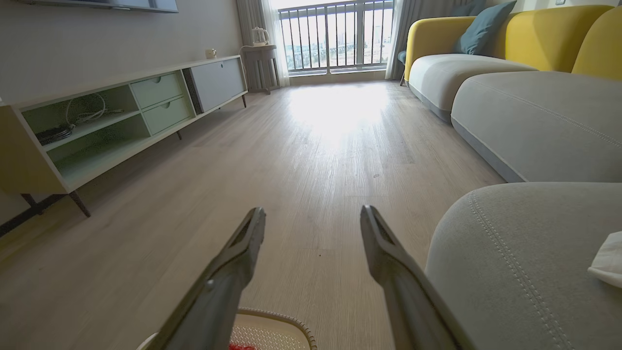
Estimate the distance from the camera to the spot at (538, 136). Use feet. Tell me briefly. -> Roughly 2.4 ft from the viewpoint.
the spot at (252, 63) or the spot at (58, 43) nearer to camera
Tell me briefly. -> The spot at (58, 43).
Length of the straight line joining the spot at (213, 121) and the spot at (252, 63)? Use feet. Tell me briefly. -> Best guess: 4.0 ft.
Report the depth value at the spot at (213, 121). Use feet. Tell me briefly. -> Somewhere near 7.2 ft.
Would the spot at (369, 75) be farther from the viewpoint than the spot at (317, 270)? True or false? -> True.
